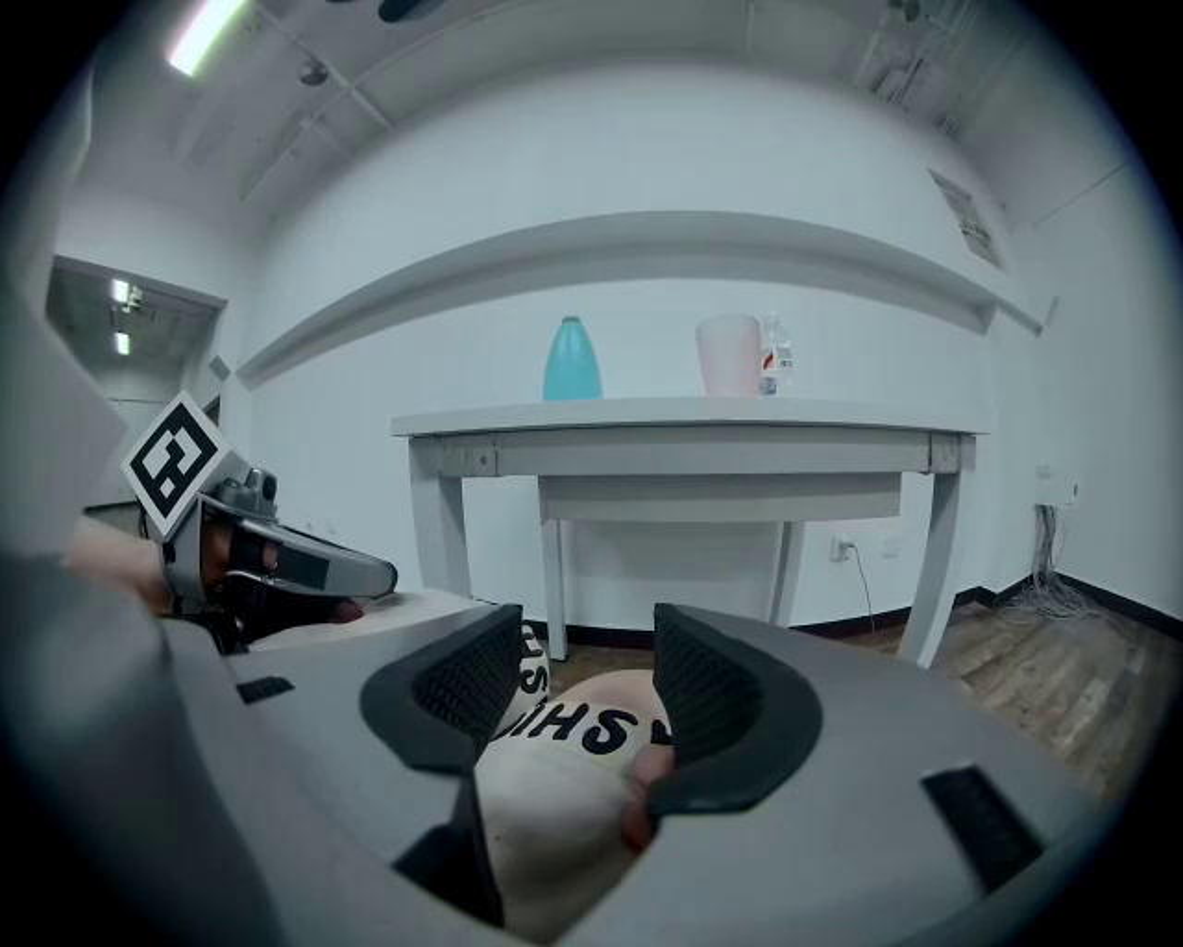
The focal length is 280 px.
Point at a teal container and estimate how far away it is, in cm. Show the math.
Position in the image: (573, 370)
Edges: (548, 358), (596, 358)
Apparent size = 596 - 548 = 48 px
Physical size ≈ 6.2 cm
Distance = focal length * physical size / apparent size = 280 * 6.2 / 48 = 36.2 cm
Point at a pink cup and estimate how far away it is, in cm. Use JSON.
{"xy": [729, 341], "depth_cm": 27.0}
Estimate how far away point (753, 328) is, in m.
0.26
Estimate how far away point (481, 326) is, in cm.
98.1
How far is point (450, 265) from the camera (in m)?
0.91
